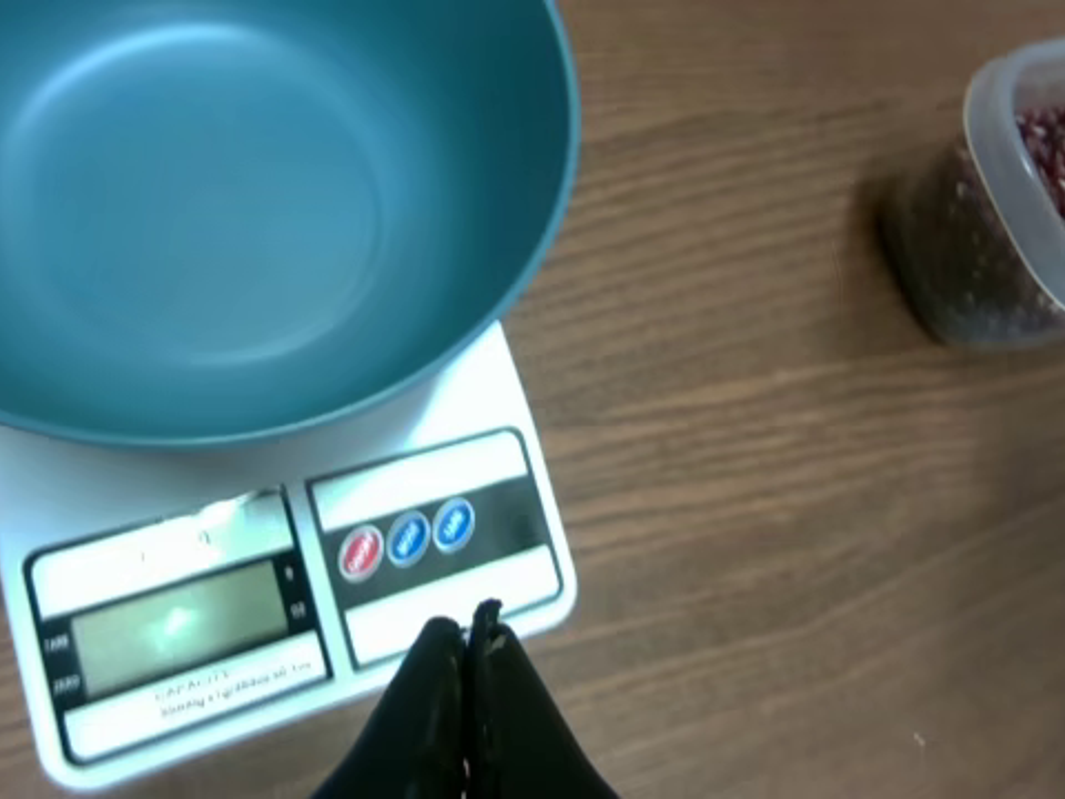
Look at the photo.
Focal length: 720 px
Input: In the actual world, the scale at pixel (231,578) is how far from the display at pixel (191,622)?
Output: 1.5 centimetres
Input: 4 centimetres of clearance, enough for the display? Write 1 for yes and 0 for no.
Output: 1
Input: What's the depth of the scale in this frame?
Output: 19.5 centimetres
